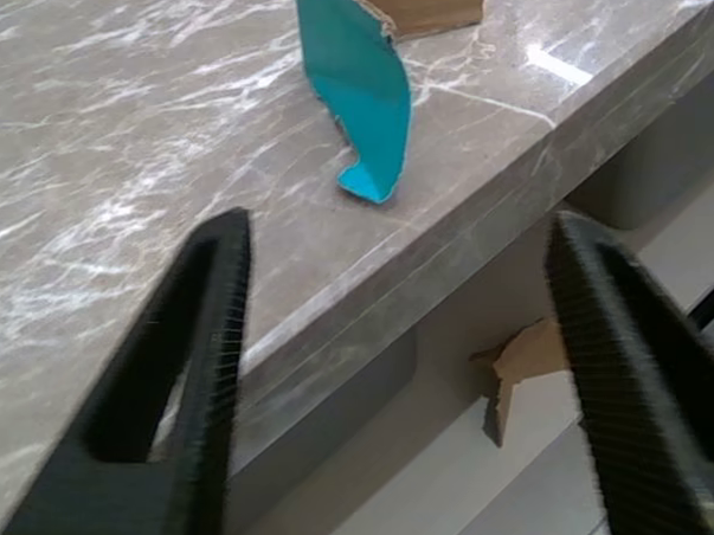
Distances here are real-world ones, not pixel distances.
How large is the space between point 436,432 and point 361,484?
7.5 centimetres

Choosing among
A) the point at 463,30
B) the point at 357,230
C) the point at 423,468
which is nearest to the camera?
the point at 357,230

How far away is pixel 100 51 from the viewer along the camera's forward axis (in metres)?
0.289

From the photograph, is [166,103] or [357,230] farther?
[166,103]

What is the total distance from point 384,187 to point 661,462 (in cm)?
13.4

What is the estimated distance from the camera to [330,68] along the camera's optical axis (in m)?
0.226

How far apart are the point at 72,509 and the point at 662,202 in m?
0.742

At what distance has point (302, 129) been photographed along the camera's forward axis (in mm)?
238

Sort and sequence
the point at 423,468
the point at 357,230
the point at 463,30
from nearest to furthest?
1. the point at 357,230
2. the point at 463,30
3. the point at 423,468

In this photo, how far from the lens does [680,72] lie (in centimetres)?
25.8

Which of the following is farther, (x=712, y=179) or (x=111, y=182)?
(x=712, y=179)

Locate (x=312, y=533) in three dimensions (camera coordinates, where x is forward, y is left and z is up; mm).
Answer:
(597, 36, -205)

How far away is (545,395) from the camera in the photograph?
64.5 cm

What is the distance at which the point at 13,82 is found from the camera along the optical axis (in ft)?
0.937

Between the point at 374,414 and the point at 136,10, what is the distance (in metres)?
0.424

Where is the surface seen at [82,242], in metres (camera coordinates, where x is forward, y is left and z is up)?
(0.224, 0.081, 0.008)

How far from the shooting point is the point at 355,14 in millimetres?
192

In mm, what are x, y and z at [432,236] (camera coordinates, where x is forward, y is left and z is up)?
(208, -20, 9)

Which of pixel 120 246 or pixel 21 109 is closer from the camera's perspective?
pixel 120 246

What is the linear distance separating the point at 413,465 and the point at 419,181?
447mm

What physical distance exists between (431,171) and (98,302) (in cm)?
9.8

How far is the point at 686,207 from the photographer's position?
0.745m

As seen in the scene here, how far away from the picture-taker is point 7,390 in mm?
194
